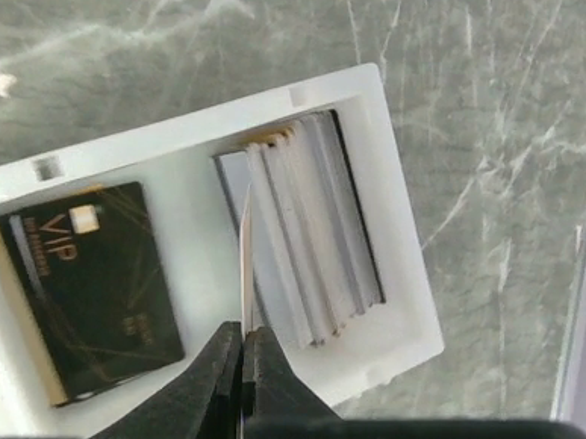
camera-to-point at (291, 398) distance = 9.2 centimetres
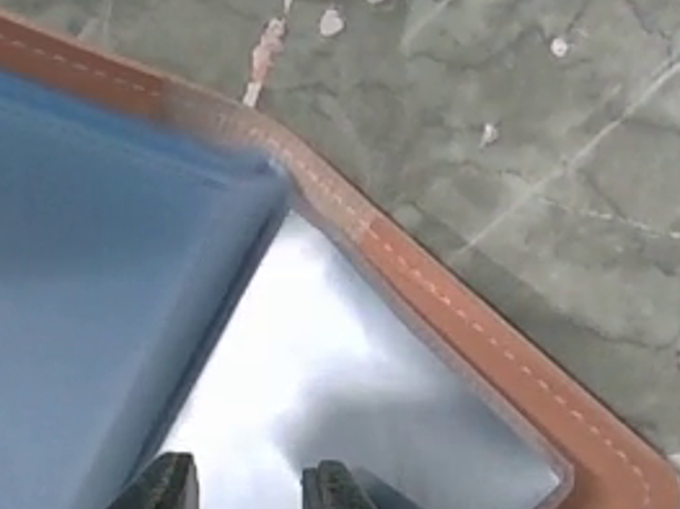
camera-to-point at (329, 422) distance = 15.4 centimetres
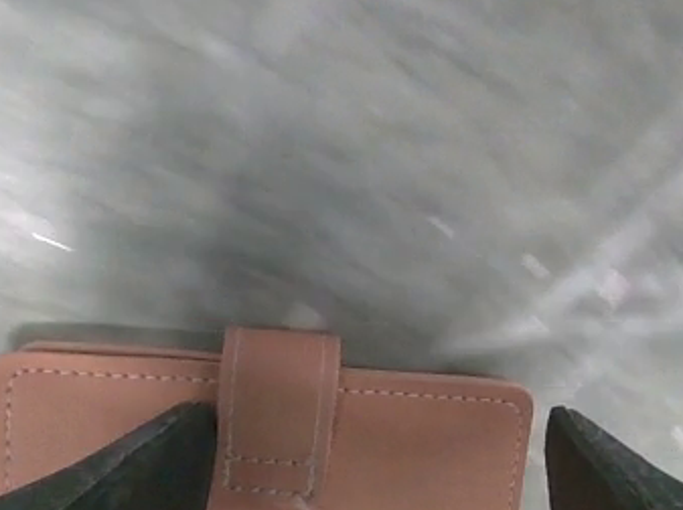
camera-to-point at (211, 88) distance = 14.2 centimetres
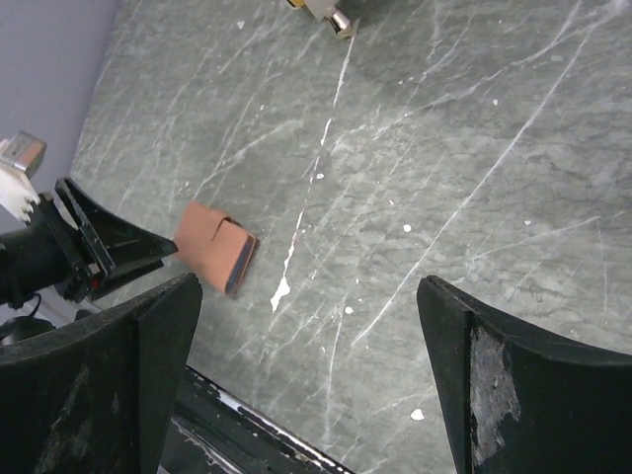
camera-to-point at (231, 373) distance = 42.8 centimetres
